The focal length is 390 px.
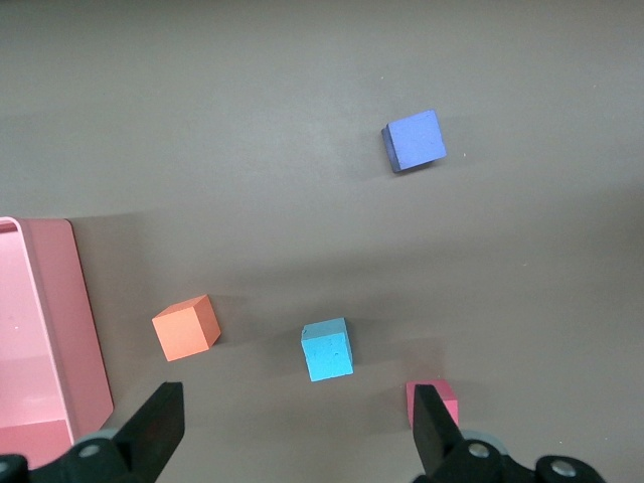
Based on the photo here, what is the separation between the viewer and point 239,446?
599 mm

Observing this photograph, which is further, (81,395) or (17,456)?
(81,395)

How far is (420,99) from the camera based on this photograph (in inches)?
20.46

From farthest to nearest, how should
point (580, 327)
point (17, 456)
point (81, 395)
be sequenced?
point (580, 327)
point (81, 395)
point (17, 456)

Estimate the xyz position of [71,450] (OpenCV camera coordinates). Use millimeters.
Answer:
(-68, 55, 103)

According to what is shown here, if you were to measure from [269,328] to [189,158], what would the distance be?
0.265m

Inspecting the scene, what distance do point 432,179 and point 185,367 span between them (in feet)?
1.480

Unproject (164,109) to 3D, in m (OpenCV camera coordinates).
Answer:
(-0.218, -0.186, 0.526)

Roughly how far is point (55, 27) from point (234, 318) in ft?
1.504

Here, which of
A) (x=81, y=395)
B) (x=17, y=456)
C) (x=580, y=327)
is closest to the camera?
(x=17, y=456)

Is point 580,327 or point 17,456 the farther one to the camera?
point 580,327

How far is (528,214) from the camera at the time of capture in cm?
54.0

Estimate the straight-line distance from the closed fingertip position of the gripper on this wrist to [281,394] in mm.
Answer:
455

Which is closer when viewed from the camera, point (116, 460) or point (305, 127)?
point (116, 460)

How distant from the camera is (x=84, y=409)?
1.681 ft

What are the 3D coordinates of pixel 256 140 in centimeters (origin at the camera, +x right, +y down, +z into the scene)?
(-9.4, -14.4, 53.0)

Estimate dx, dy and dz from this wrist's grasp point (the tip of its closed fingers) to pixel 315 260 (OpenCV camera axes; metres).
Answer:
(-0.003, -0.042, 0.390)

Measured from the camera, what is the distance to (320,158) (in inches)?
20.98

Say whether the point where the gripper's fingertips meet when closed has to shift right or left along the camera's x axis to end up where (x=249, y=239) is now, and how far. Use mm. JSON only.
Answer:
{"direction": "left", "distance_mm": 97}

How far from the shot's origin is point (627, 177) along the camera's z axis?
1.741 feet

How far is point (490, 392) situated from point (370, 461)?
0.211 m

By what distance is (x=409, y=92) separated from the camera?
0.519m

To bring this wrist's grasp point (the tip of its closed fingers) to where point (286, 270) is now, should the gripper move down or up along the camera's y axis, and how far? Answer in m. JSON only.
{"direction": "up", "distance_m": 0.028}

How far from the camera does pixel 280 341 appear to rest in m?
0.573

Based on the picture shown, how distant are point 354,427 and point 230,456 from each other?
0.199 m

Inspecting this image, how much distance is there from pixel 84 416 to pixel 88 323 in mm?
123

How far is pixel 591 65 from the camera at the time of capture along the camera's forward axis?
51.1cm
